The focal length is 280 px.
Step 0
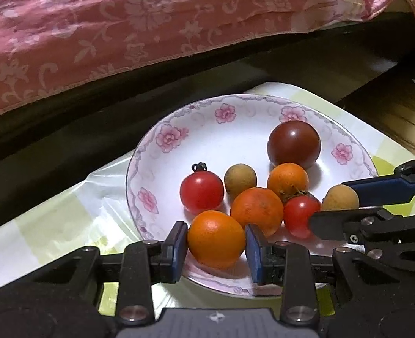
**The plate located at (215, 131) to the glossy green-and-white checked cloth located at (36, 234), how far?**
173 millimetres.

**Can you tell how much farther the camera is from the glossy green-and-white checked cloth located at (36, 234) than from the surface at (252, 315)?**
121 millimetres.

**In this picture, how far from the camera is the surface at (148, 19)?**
209 millimetres.

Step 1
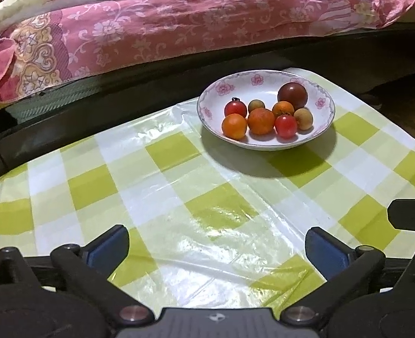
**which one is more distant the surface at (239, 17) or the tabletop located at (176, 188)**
The surface at (239, 17).

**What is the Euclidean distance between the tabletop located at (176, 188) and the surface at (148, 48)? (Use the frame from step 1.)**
208 millimetres.

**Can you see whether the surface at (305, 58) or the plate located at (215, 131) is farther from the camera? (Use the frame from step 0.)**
The surface at (305, 58).

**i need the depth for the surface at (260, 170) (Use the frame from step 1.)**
319 millimetres.

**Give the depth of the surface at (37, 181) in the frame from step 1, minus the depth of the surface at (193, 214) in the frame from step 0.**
139 millimetres.

